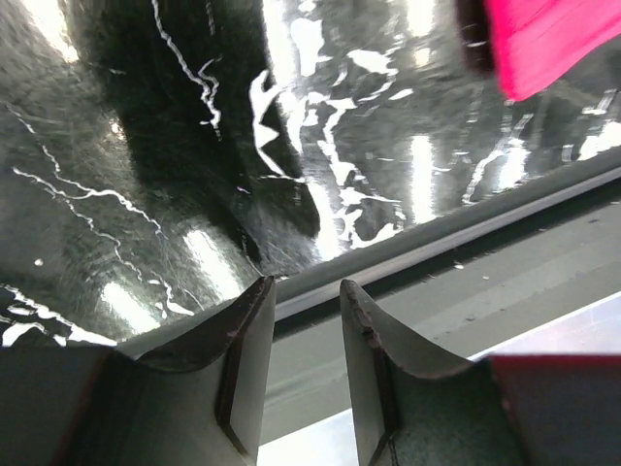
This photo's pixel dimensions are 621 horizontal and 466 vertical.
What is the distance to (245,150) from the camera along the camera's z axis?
0.115 metres

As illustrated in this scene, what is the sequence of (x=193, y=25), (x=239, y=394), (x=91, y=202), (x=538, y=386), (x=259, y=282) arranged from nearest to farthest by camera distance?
1. (x=538, y=386)
2. (x=239, y=394)
3. (x=193, y=25)
4. (x=91, y=202)
5. (x=259, y=282)

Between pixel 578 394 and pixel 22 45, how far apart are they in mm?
113

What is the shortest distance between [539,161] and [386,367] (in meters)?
0.141

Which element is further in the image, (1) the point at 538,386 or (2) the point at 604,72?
(2) the point at 604,72

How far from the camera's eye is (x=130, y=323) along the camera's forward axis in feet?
0.493

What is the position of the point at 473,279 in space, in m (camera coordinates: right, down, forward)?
(0.090, 0.024, 0.210)

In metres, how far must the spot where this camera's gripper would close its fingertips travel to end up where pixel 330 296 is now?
0.043

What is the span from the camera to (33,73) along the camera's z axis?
3.35 inches

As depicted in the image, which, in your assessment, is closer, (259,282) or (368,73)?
(368,73)

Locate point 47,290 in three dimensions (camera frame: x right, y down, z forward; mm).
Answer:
(-90, 18, 127)

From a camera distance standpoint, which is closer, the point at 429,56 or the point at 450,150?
the point at 429,56

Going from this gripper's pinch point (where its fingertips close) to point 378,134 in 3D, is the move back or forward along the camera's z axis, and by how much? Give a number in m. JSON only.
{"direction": "back", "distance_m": 0.022}

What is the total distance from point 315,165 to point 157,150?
50 millimetres

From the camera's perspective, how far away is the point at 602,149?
0.171 meters

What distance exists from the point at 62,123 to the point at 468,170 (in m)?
0.139

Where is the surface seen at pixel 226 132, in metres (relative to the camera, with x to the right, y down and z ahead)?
(-0.025, -0.030, 0.109)

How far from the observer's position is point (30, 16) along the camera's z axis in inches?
3.09

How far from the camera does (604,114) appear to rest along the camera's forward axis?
6.14 inches

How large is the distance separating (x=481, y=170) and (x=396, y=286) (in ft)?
0.235

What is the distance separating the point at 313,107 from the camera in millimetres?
113

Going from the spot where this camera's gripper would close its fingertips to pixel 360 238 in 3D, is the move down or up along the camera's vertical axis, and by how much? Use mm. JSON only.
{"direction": "up", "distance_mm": 19}

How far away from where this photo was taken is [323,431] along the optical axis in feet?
0.963

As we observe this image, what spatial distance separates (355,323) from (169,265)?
0.075 meters

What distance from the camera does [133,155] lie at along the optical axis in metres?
0.105

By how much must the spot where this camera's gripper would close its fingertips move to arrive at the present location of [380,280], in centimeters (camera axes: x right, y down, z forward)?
(3.7, 0.3, 4.3)

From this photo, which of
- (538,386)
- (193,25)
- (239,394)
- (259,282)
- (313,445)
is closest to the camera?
(538,386)
